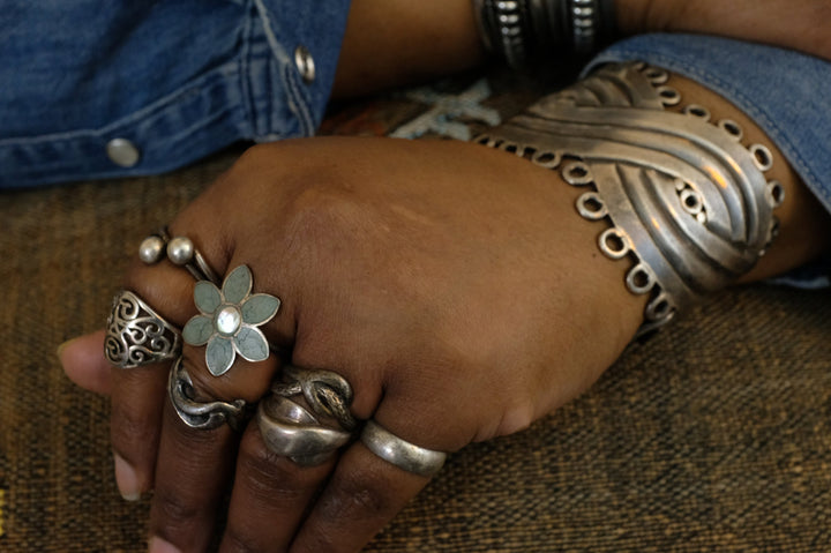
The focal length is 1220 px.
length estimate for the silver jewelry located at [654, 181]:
0.067 meters
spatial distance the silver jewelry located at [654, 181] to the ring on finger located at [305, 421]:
0.105 meters
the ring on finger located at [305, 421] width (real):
0.023 meters
